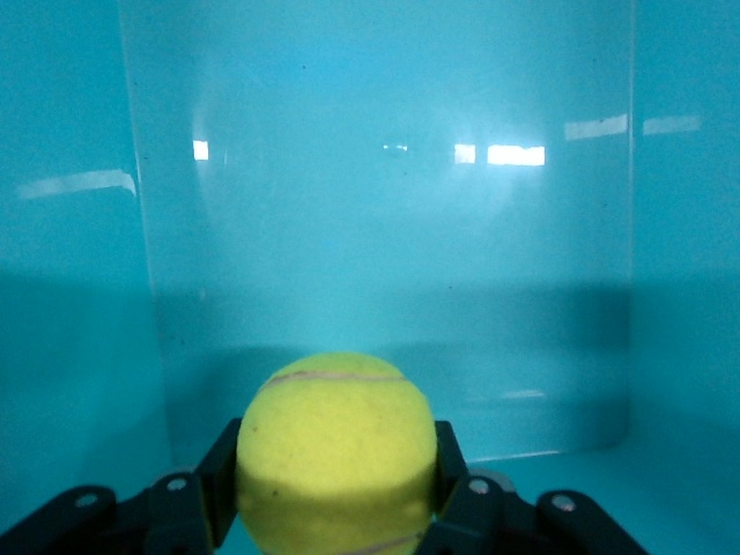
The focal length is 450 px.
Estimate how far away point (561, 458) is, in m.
0.221
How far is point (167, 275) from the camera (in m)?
0.196
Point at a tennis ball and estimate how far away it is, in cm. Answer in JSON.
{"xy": [338, 442], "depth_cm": 12.6}
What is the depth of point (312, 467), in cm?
12.2
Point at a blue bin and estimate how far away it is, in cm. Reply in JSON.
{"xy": [481, 195], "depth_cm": 20.4}
